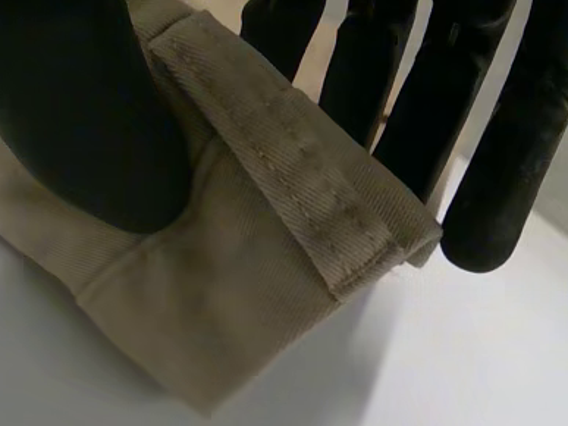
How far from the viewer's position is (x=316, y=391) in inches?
6.14

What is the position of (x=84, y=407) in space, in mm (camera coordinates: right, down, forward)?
(-40, 39, 116)

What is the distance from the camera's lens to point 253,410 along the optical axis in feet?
0.46

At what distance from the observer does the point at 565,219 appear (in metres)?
0.56

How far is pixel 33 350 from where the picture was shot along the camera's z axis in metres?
0.12

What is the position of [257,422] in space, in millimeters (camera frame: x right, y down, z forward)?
(-6, 51, 137)

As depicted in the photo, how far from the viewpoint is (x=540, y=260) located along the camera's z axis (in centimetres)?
44.1

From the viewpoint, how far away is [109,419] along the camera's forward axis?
0.12 metres

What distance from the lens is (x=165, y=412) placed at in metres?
0.12

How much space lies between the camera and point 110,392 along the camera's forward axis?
122 millimetres

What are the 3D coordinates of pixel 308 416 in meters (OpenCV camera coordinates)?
(0.006, 0.053, 0.147)

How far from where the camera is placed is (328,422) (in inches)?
5.86
